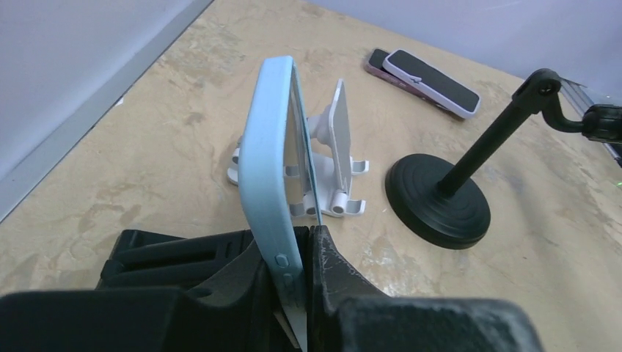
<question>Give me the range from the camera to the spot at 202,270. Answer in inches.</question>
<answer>approximately 6 in</answer>
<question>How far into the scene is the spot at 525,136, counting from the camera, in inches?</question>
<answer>approximately 19 in</answer>
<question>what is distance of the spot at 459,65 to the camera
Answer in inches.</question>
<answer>approximately 24 in</answer>
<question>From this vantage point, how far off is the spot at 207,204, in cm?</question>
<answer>approximately 25 cm</answer>
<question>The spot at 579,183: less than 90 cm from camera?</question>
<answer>yes</answer>
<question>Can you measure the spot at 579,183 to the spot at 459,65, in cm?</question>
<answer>approximately 29 cm</answer>
